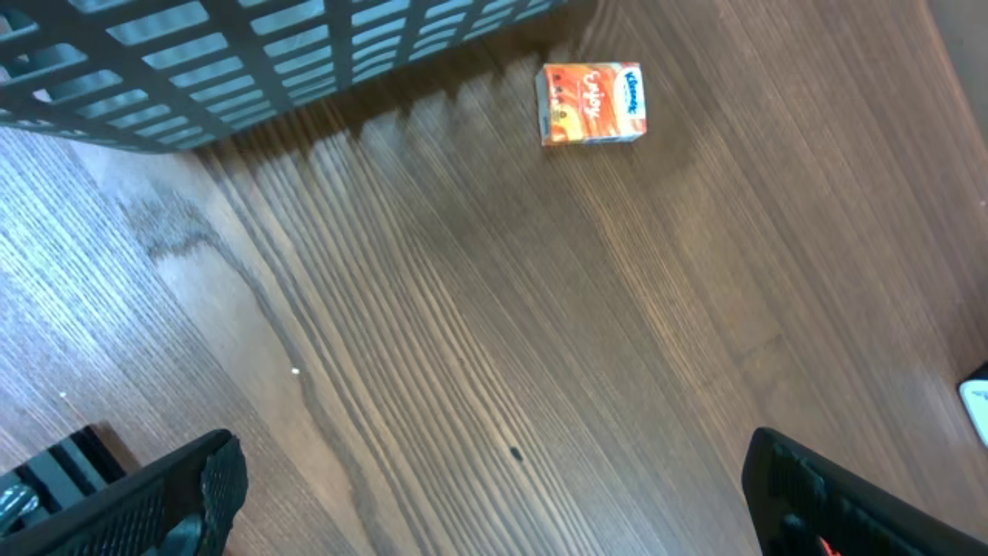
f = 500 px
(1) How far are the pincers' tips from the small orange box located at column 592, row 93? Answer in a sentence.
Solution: Right now, the small orange box located at column 592, row 93 is 0.306 metres from the gripper tips.
